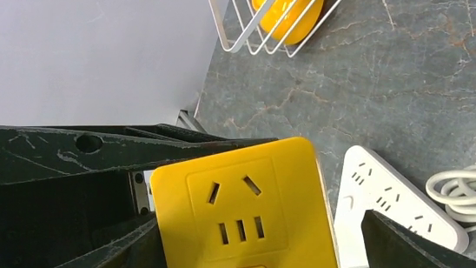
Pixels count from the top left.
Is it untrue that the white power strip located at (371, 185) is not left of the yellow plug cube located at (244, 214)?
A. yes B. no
B.
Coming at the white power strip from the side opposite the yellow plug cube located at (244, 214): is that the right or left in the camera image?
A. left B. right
B.
